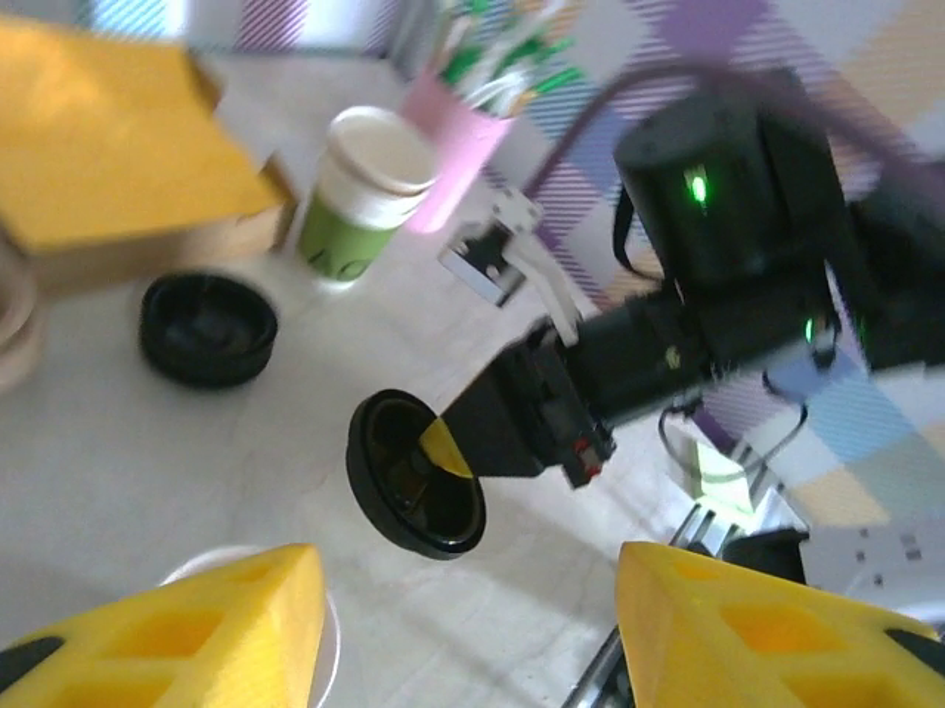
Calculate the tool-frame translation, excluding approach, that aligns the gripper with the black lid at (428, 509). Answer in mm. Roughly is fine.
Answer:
18 mm left / 126 mm down
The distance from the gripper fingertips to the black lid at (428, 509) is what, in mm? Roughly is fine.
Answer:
206 mm
